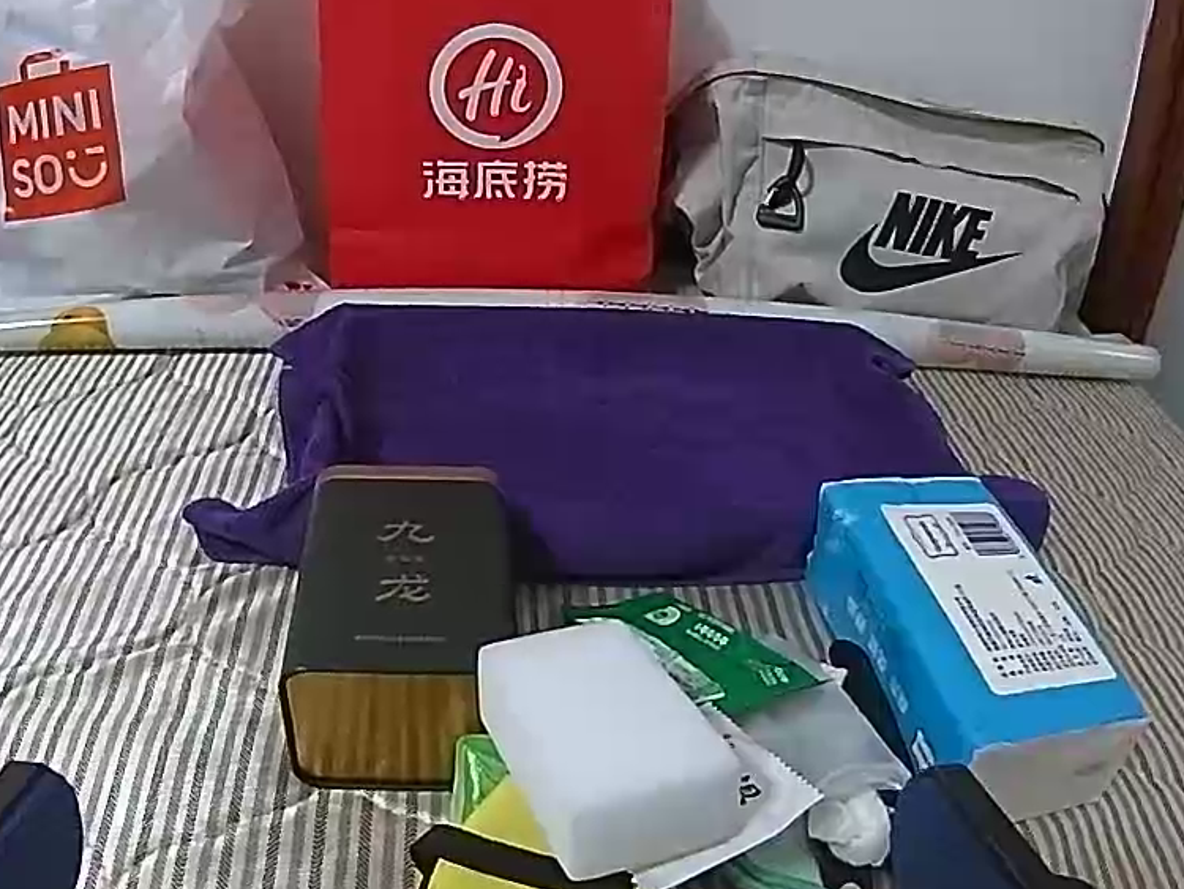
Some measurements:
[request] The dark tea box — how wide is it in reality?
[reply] About 7.6 centimetres.
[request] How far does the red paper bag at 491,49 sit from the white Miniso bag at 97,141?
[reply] About 25.3 centimetres.
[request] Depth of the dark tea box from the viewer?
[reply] About 34.3 centimetres.
